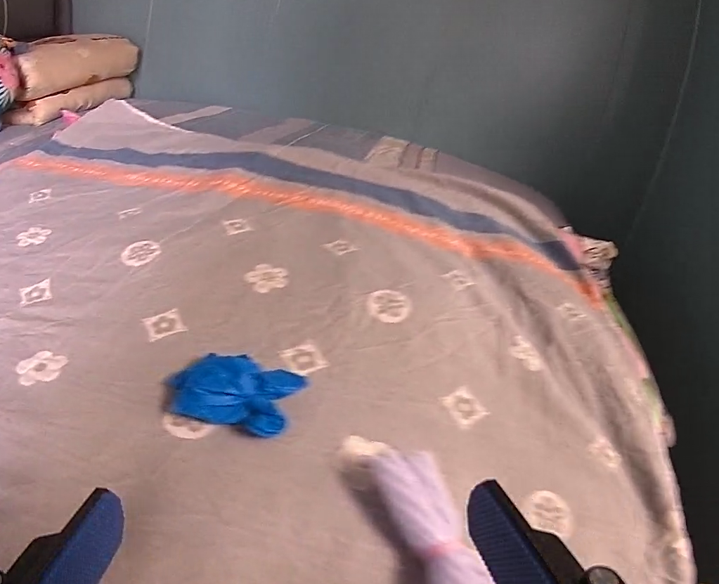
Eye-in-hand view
Where along the depth axis is the patterned bedspread at [224, 256], counting from the camera (centimeters)? -> Roughly 47.1 cm from the viewpoint.
Tell me the distance from the camera to the spot at [325, 489]. (Unit: centimeters) -> That's 26.9 cm.
From where this photo was taken, how far away is the crumpled blue glove at [231, 393] (centimeters)? -> 29.0 cm.
Find the distance between the spot at [294, 430] and the camera. (Unit: centimeters) -> Its depth is about 30.6 cm.
Between the spot at [199, 339] and the spot at [280, 142], which is nearer the lens? -> The spot at [199, 339], I think.
Depth reading at the spot at [352, 357] (centimeters)? -> Somewhere near 38.4 cm.
